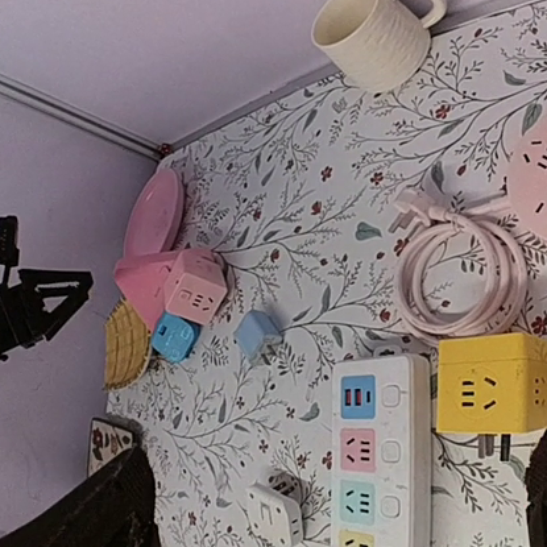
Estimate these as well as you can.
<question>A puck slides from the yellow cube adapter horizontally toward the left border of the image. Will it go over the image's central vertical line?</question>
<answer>yes</answer>
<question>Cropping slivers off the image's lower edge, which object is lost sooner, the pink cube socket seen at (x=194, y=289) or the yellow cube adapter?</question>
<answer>the yellow cube adapter</answer>
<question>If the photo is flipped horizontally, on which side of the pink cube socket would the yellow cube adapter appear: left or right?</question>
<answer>left</answer>
